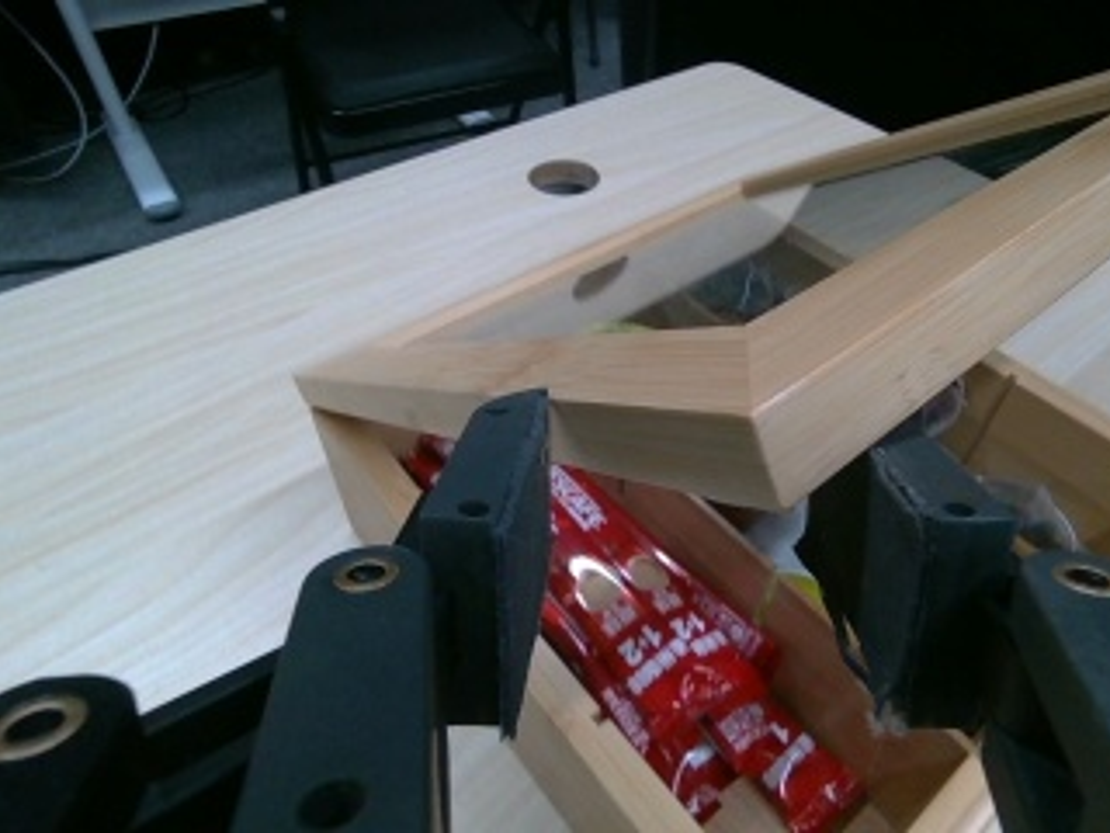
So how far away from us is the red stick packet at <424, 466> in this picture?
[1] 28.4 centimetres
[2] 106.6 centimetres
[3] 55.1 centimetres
[1] 28.4 centimetres
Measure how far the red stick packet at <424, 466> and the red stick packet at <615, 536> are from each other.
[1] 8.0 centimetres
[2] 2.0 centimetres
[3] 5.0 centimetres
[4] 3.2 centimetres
[1] 8.0 centimetres
